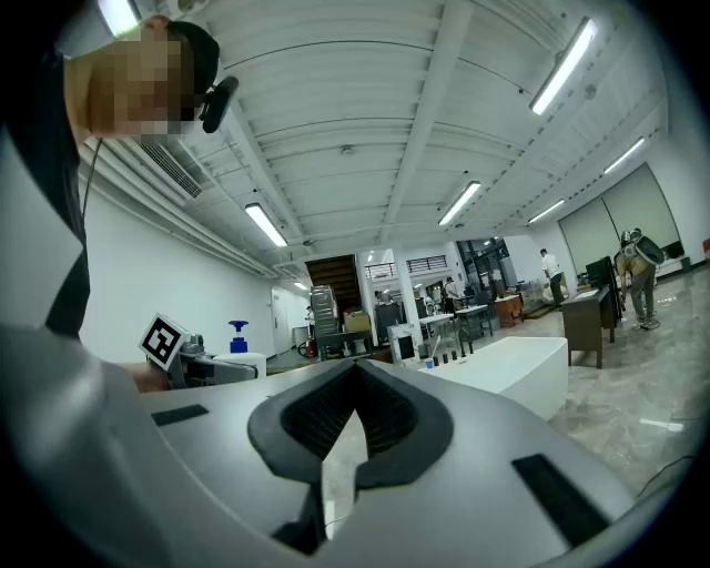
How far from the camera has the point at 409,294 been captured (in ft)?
12.206

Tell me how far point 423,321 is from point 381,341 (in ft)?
3.510

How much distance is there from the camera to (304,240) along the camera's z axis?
10.318 ft

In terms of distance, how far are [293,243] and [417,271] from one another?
3.937m

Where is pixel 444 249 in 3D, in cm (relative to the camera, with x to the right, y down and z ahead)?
(316.7, -109.8, 559.5)

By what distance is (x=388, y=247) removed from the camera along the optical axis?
13.218 feet

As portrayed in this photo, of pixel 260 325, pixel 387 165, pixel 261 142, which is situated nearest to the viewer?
pixel 261 142

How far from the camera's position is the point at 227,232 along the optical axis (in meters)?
2.632

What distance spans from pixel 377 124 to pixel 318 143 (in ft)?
2.106

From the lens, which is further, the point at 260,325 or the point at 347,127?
the point at 260,325

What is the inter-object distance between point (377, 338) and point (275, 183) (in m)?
3.548

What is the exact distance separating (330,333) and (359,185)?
10.192ft

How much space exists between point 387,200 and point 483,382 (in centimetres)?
273.3

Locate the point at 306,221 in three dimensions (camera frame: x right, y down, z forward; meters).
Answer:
(-0.904, -1.061, 2.897)

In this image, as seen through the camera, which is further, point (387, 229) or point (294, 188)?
point (387, 229)

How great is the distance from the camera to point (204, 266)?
2.366m

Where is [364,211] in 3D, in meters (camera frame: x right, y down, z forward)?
(0.145, -1.234, 2.904)

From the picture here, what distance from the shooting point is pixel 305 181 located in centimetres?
198.4

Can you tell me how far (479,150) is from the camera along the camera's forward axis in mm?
1614

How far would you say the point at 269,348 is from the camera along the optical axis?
163.71 inches

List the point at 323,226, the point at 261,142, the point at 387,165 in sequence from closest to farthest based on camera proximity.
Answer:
the point at 261,142 < the point at 387,165 < the point at 323,226

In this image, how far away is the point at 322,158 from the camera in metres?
1.671

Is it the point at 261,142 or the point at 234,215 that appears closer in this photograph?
the point at 261,142
